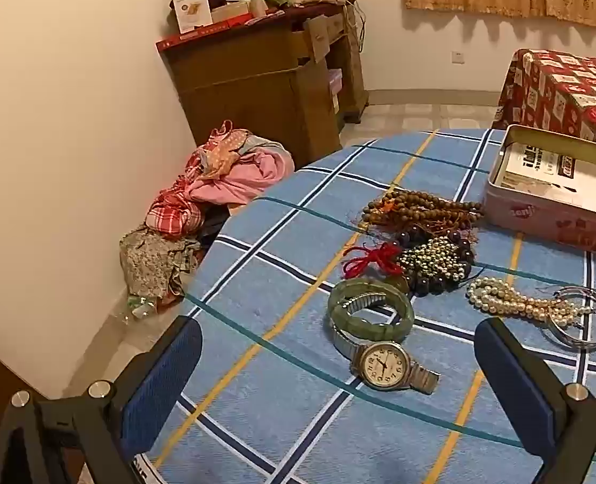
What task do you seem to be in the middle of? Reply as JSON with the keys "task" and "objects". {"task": "picking up or sorting jewelry on a table", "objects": ["watch", "bangles", "beads"]}
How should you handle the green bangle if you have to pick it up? Grip it gently and avoid dropping or knocking it, since it may be brittle.
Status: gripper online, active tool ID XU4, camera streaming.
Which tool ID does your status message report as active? XU4
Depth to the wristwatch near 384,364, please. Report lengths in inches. 8.4 inches
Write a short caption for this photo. Jewelry laid out on a blue plaid tablecloth
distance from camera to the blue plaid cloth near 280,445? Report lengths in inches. 7.3 inches
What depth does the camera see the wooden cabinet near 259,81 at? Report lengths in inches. 44.8 inches
